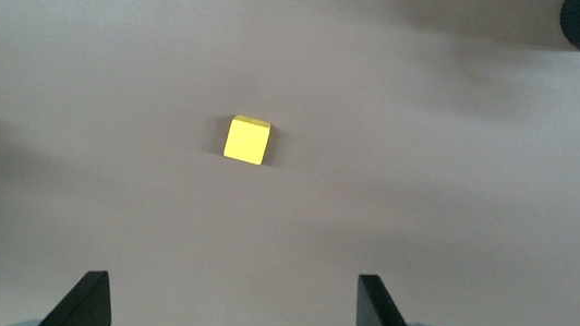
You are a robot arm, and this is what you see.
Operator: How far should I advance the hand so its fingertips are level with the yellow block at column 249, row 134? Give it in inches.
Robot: 14.8 in
